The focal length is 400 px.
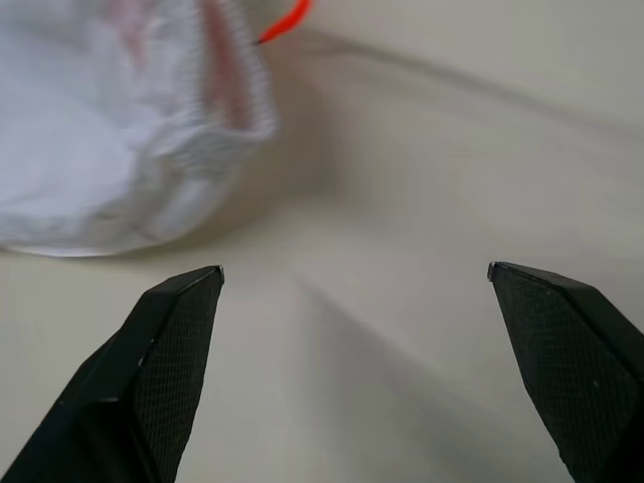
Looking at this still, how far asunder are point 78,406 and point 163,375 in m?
0.013

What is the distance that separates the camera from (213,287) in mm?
95

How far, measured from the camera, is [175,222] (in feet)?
0.510

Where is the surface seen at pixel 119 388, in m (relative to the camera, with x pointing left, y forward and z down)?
(0.029, 0.057, 0.021)

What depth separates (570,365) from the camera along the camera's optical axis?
2.73 inches

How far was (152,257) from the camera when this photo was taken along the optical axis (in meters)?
0.164

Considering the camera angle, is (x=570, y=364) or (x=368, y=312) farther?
(x=368, y=312)

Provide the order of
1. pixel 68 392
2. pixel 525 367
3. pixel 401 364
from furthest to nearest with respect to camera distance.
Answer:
pixel 401 364 → pixel 525 367 → pixel 68 392

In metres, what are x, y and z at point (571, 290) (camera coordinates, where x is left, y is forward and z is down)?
(-0.047, 0.073, 0.009)

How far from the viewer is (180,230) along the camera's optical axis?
15.8cm

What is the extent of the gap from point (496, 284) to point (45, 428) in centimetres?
9.5

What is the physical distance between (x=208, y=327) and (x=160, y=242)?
0.279 ft

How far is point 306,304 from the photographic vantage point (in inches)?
5.71

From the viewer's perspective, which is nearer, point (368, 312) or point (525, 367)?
point (525, 367)

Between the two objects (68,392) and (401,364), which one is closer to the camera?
(68,392)

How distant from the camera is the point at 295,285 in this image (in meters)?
0.147

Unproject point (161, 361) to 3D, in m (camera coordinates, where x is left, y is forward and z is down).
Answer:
(0.026, 0.065, 0.019)

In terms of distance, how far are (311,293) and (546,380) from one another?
8.5cm

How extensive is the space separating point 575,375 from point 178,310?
0.231 ft

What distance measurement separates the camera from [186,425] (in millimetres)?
74

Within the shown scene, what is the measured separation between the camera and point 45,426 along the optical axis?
0.184 feet

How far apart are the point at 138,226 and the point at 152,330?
10.8cm

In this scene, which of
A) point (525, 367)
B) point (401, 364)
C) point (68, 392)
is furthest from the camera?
point (401, 364)
